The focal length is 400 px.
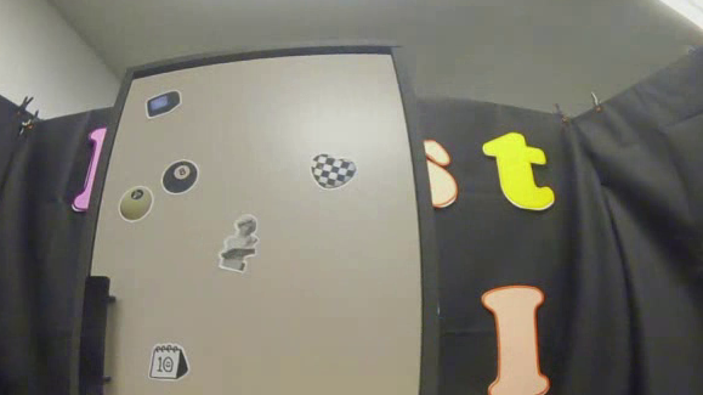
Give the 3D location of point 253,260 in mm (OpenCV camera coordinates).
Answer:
(-95, 69, 364)

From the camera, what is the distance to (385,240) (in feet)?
1.211

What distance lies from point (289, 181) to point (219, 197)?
7.7 centimetres

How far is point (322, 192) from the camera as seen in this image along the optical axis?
394 mm

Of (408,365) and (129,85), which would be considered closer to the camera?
(408,365)

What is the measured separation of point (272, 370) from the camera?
31.7 centimetres

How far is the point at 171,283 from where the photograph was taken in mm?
354

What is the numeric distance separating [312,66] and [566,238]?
2.515ft

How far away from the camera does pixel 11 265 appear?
0.771 meters

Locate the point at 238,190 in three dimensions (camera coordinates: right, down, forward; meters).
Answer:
(-0.117, -0.011, 0.399)

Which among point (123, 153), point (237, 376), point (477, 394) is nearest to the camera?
point (237, 376)

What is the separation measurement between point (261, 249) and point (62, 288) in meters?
0.811

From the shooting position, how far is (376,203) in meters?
0.386

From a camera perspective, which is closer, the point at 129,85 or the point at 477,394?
the point at 129,85

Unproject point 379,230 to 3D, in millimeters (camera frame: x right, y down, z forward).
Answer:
(27, 35, 373)

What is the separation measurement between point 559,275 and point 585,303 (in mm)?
104

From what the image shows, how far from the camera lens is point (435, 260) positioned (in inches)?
13.98

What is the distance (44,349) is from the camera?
2.336 ft

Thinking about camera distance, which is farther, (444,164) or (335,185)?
(444,164)

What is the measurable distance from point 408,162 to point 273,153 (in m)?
0.143

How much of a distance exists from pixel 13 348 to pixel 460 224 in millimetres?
1273

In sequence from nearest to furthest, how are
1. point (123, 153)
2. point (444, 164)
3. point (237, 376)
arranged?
point (237, 376), point (123, 153), point (444, 164)

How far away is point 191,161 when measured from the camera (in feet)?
1.377
